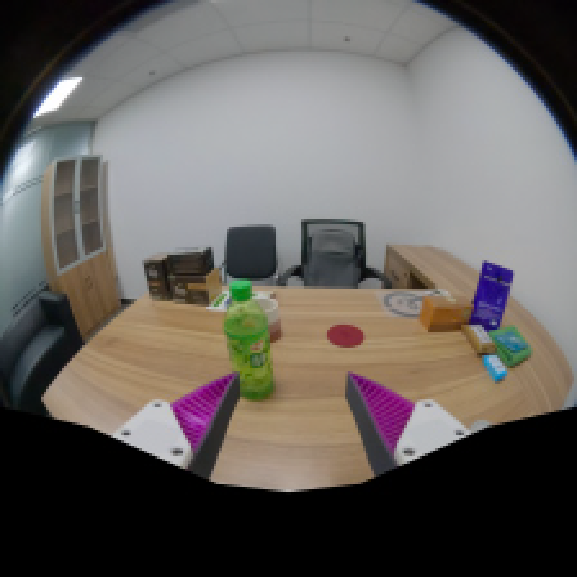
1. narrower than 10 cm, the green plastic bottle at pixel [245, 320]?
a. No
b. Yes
b.
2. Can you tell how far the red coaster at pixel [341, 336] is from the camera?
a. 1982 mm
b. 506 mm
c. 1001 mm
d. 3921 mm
b.
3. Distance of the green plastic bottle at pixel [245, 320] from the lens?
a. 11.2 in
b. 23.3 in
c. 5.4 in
a.
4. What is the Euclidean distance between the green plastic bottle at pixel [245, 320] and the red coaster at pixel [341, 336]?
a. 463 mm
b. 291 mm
b.
